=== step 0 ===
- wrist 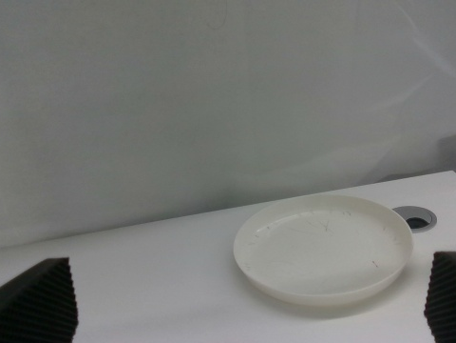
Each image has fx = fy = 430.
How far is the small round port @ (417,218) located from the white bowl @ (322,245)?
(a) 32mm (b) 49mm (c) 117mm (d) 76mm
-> (c)
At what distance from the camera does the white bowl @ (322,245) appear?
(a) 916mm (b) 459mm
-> (b)
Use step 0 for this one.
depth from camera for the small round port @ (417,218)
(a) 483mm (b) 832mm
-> (a)
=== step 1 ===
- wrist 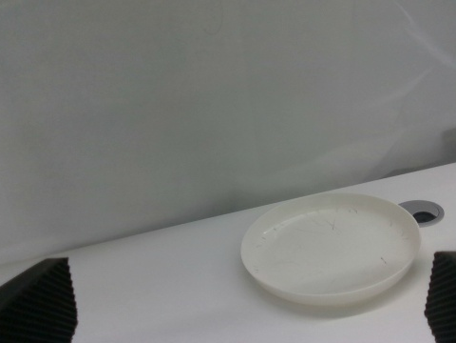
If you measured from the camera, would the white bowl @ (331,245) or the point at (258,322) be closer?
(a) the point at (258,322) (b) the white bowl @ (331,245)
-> (a)
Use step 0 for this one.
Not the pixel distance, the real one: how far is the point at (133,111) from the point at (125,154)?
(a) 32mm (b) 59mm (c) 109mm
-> (b)
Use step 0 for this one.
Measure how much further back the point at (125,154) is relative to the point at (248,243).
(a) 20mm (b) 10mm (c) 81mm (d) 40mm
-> (c)
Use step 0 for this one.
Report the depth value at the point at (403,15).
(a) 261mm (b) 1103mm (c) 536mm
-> (c)
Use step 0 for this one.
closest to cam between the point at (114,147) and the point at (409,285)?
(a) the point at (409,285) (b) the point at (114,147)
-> (a)
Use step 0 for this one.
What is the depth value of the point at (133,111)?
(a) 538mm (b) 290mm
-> (a)
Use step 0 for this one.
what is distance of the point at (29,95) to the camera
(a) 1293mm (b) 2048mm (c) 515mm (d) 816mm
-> (c)
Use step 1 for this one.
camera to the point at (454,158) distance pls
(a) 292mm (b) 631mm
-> (b)
